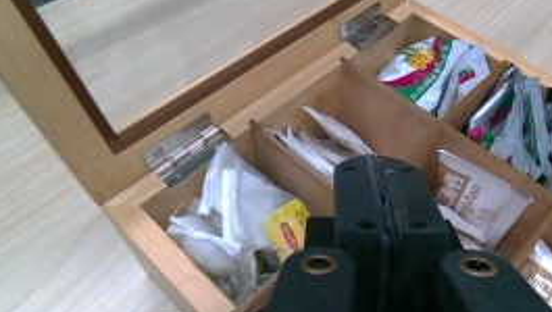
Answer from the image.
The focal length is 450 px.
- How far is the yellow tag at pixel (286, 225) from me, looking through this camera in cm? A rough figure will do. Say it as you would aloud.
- twenty-one centimetres
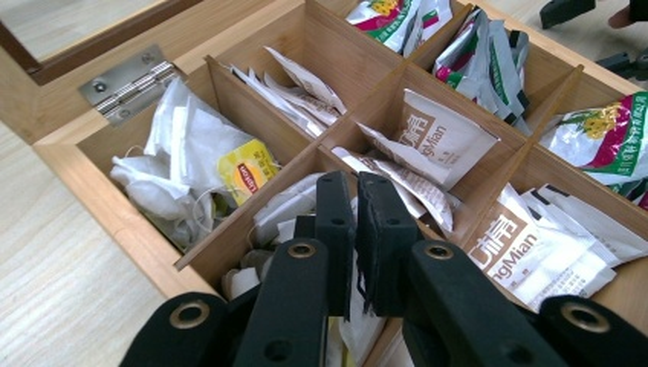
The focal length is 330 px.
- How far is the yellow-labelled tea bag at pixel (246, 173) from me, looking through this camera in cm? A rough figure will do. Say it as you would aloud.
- fifteen centimetres
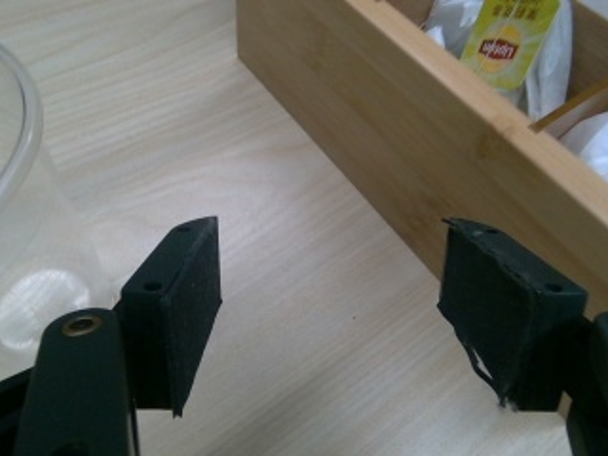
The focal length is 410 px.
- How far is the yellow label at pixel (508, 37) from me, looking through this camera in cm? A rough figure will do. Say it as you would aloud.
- fourteen centimetres
